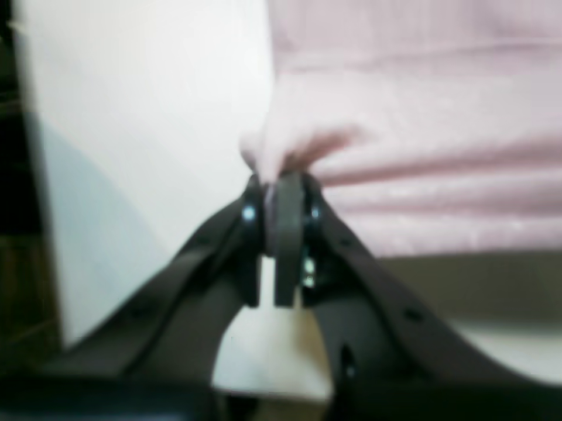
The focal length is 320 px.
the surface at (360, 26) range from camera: 181 mm.
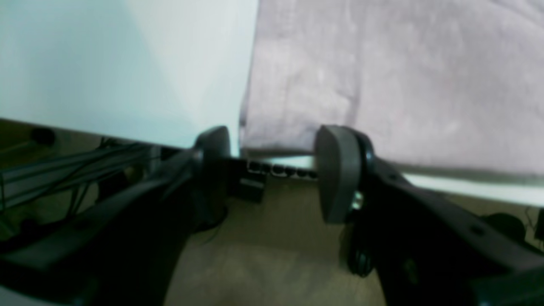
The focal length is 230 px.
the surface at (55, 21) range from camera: 113 mm.
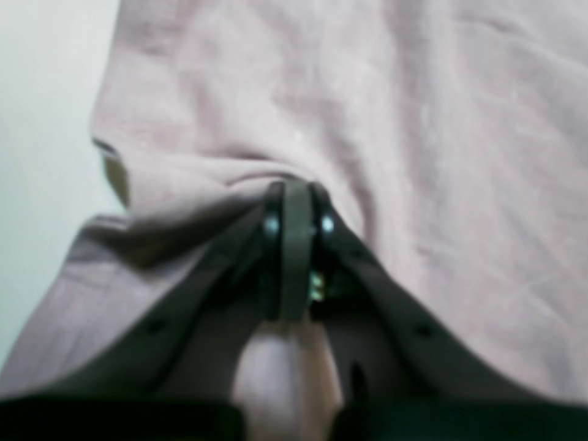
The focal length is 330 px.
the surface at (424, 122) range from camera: 145 mm.
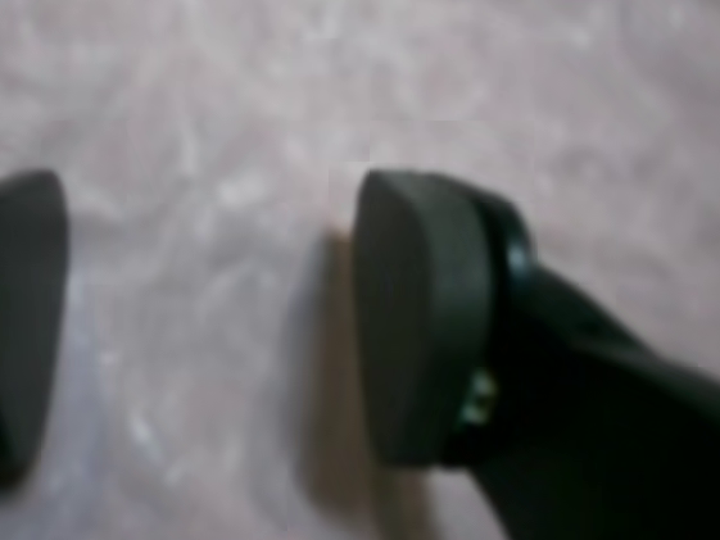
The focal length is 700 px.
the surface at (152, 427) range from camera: 113 mm.
